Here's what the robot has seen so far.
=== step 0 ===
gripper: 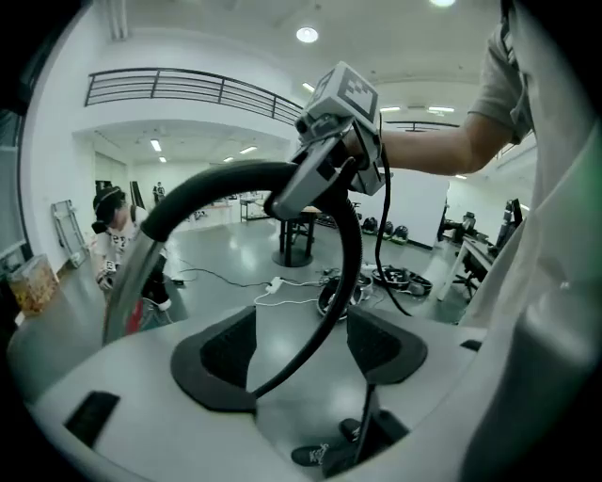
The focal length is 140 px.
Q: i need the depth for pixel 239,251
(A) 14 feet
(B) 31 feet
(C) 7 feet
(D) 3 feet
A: C
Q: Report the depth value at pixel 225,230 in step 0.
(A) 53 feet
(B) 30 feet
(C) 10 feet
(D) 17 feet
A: C
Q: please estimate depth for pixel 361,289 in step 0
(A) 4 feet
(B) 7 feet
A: A
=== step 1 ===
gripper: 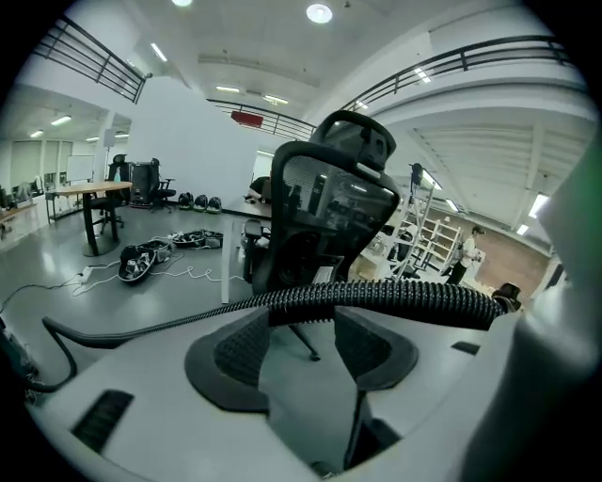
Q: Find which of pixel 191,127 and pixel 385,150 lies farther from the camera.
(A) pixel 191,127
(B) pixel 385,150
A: A
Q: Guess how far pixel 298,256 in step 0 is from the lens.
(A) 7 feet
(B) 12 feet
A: A
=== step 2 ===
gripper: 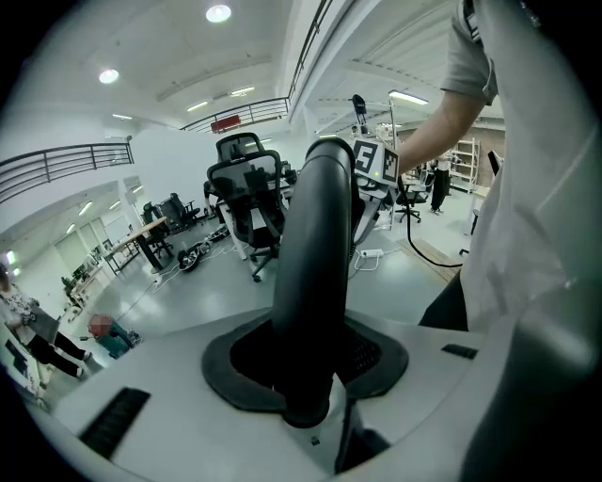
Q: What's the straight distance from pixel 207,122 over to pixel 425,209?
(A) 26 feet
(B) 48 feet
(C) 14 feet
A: A
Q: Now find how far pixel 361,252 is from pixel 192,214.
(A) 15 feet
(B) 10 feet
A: A
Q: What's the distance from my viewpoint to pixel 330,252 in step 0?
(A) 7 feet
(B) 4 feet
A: A
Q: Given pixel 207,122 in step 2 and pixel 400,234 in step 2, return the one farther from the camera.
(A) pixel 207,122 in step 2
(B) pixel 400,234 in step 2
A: A
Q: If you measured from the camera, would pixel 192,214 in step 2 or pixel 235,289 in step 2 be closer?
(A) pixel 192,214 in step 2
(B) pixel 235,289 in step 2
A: B
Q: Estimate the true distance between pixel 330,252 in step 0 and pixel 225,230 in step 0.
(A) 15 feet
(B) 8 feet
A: B
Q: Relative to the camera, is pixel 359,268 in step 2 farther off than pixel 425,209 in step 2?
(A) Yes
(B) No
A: B
